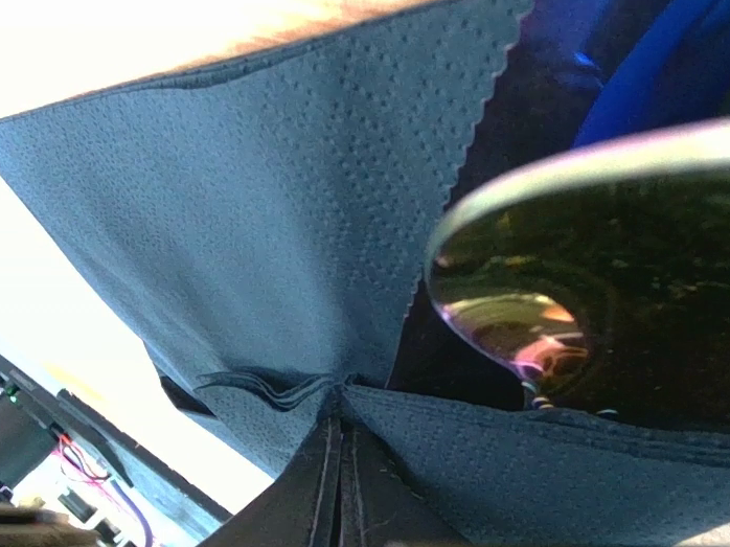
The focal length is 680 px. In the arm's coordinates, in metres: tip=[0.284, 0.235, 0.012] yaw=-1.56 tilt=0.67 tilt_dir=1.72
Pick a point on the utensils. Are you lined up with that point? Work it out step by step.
Utensils: at (688, 281)
Spot straight below the gripper: (347, 426)
Gap right in the image: about 0.046 m
Gap up in the image: about 0.079 m
Image right, in the arm's axes = (cos(yaw), sin(yaw)) = (cos(-1.56), sin(-1.56)) = (0.011, -1.000)
Image up, in the arm's axes = (-sin(yaw), cos(yaw)) = (1.000, 0.011)
Move = gap right * image right + gap up * image up = 0.046 * (0.011, -1.000) + 0.079 * (1.000, 0.011) = (0.080, -0.045) m
Goal = tip + move = (0.284, 0.235) + (0.080, -0.045) = (0.364, 0.190) m
Distance to move = sqrt(0.080^2 + (-0.045)^2) = 0.092 m
Lined up (within 0.02 m)? 0.092 >= 0.02, so no
